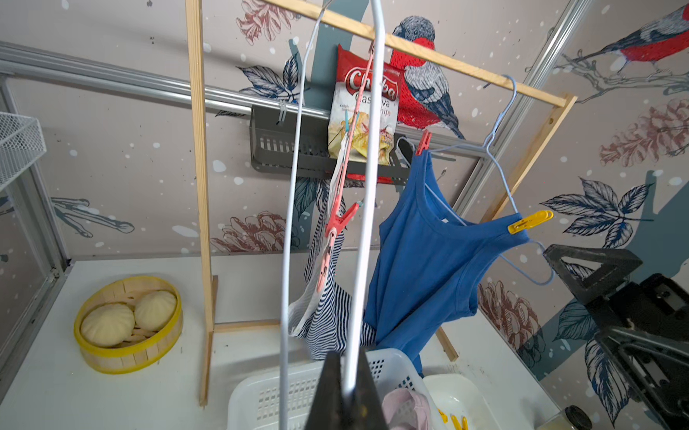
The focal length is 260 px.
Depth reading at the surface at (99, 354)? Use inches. 17.0
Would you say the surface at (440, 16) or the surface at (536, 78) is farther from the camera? surface at (536, 78)
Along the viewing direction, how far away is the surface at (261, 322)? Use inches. 23.9
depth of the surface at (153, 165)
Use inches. 23.4
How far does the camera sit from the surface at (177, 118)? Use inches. 22.0
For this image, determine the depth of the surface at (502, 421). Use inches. 24.1
